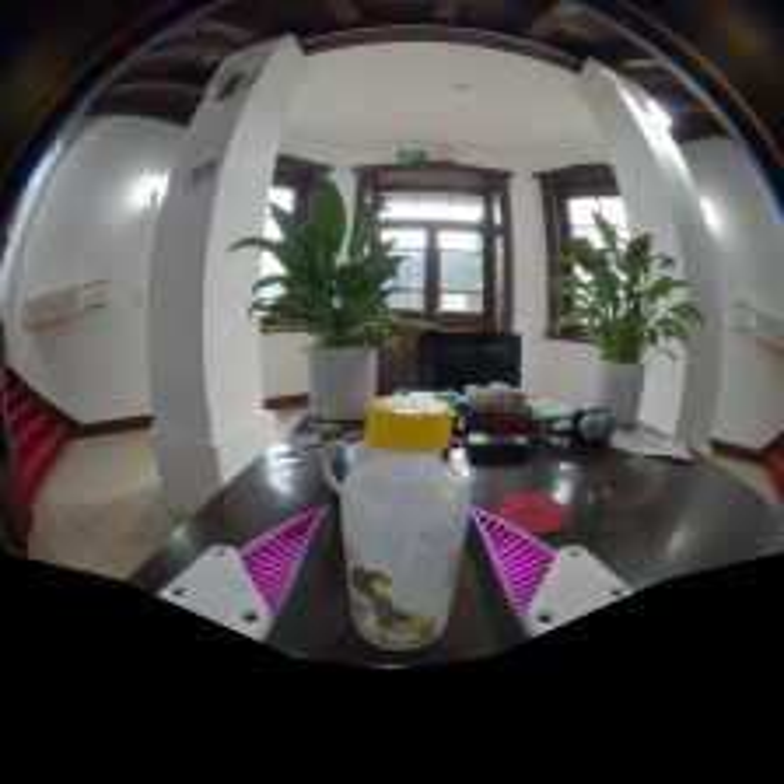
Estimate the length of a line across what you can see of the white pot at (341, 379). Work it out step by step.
True span ≈ 13.8 cm
Edges: (313, 383), (376, 383)
Span in pixels = 376 − 313 = 63 px
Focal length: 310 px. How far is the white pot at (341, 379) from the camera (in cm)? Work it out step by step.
Distance from the camera = focal length × true span / span in pixels = 310 × 13.8 / 63 = 67.9 cm
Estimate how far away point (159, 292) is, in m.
1.026
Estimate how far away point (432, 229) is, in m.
3.502
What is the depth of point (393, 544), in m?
0.125
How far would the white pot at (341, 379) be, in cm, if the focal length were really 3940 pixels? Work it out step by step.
Distance from the camera = focal length × true span / span in pixels = 3940 × 13.8 / 63 = 863.0 cm
